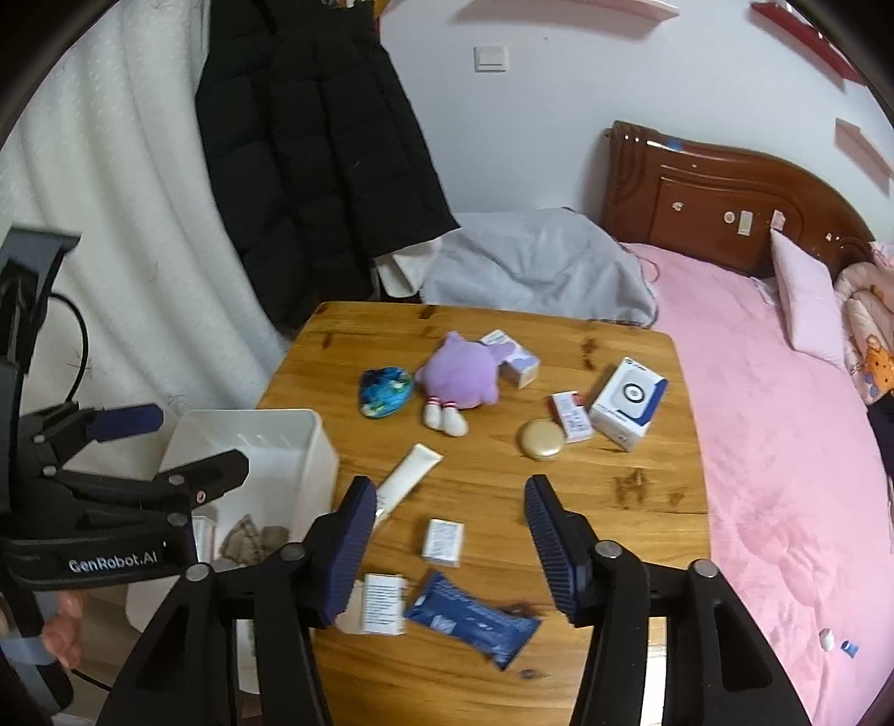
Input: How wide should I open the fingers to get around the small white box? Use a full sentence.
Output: A grasp on the small white box requires a jaw opening of about 3.6 cm.
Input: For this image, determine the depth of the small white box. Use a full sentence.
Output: The picture puts the small white box at a depth of 30.7 cm.
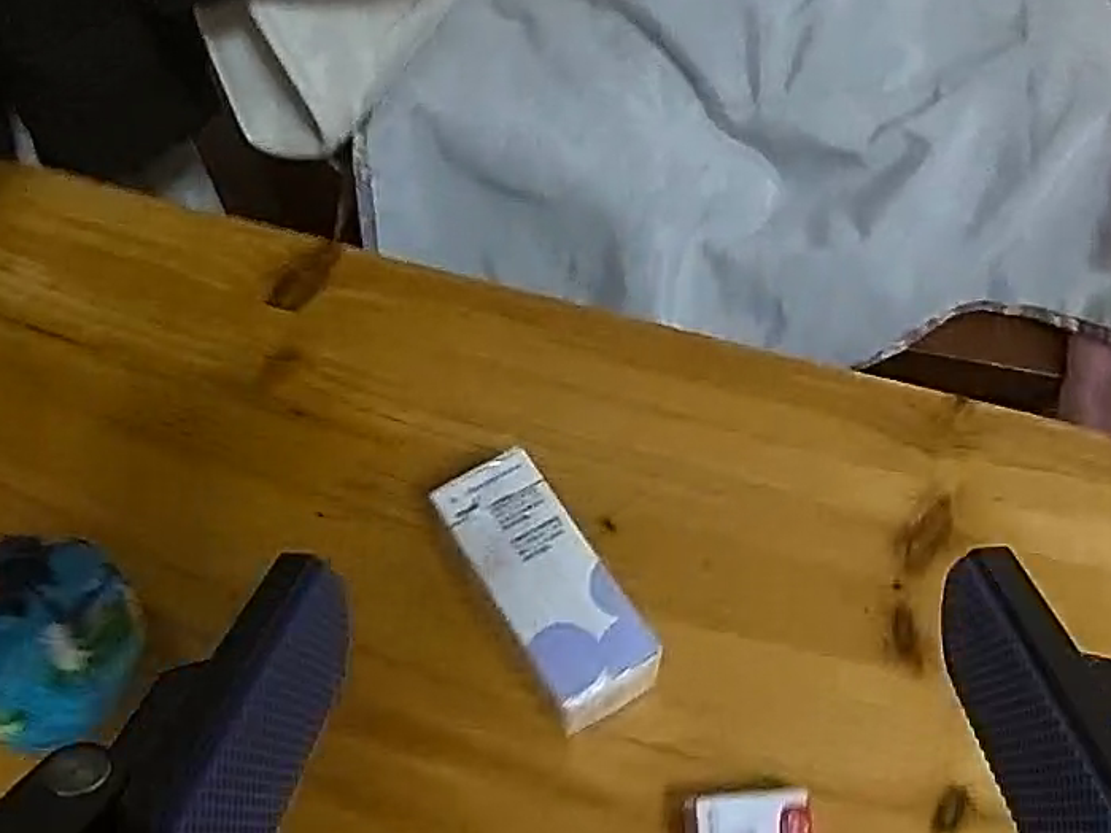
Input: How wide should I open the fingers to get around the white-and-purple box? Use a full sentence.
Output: A grasp on the white-and-purple box requires a jaw opening of about 3.6 cm.
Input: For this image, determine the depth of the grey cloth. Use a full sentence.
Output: The picture puts the grey cloth at a depth of 58.9 cm.
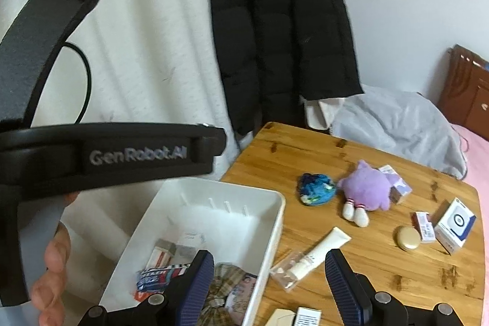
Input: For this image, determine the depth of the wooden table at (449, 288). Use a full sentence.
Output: The picture puts the wooden table at a depth of 30.2 cm.
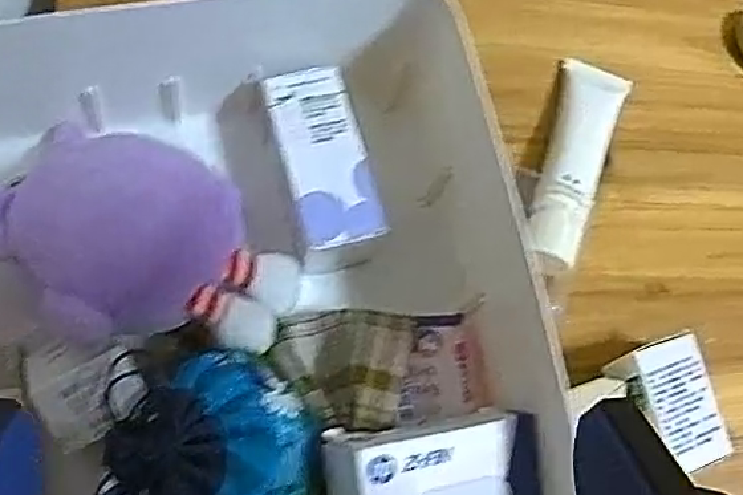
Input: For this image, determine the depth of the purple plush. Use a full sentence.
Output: The picture puts the purple plush at a depth of 30.4 cm.
